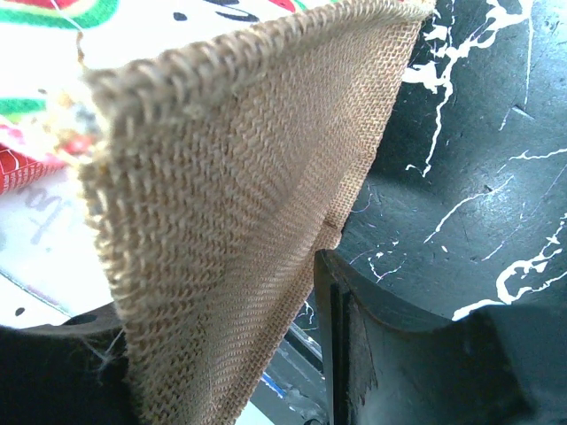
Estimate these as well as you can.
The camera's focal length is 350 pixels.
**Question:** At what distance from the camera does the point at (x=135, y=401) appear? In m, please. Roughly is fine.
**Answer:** 0.07

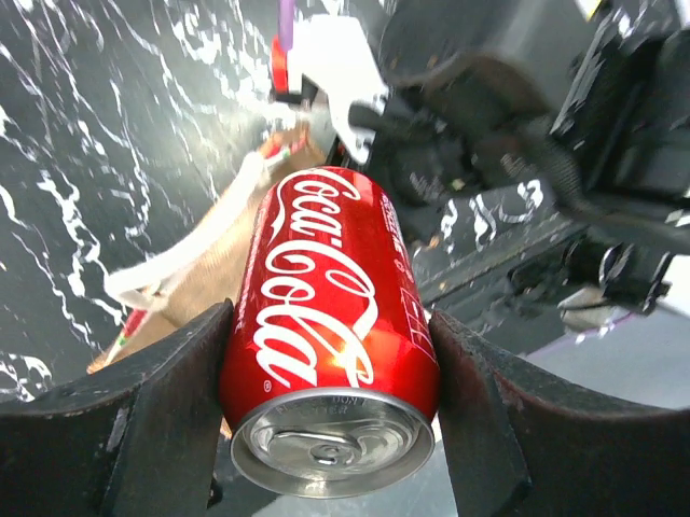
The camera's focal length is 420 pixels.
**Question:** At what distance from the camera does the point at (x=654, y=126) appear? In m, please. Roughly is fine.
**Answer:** 0.16

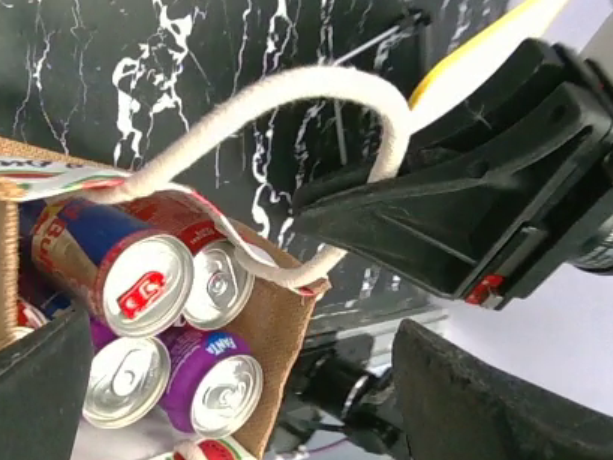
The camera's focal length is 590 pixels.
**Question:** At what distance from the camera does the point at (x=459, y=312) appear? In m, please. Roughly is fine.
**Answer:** 0.86

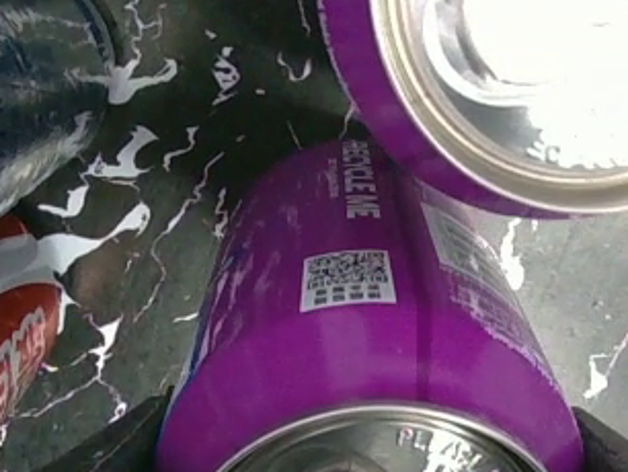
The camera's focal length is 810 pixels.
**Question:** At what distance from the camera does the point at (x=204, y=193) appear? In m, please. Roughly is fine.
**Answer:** 0.21

